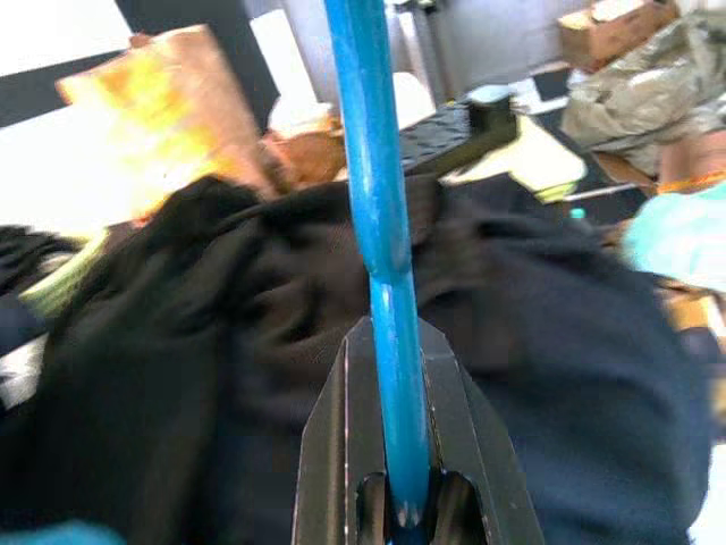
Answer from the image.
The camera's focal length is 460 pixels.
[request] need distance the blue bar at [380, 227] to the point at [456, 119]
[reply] Looks like 54.3 centimeters.
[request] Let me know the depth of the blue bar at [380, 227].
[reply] It's 6.0 centimeters away.
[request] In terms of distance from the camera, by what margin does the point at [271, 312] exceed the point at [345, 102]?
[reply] 18.4 centimeters.
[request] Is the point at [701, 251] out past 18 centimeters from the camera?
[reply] Yes
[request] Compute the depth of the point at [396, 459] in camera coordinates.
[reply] 6.4 centimeters, roughly.
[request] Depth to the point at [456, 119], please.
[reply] The camera is 56.1 centimeters from the point at [456, 119].
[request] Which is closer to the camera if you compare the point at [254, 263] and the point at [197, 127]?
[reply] The point at [254, 263] is nearer the lens.
